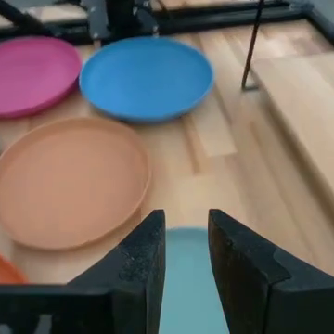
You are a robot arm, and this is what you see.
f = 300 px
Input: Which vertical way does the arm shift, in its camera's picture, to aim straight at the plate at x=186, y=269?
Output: down
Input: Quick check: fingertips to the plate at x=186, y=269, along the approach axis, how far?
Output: 14.7 centimetres
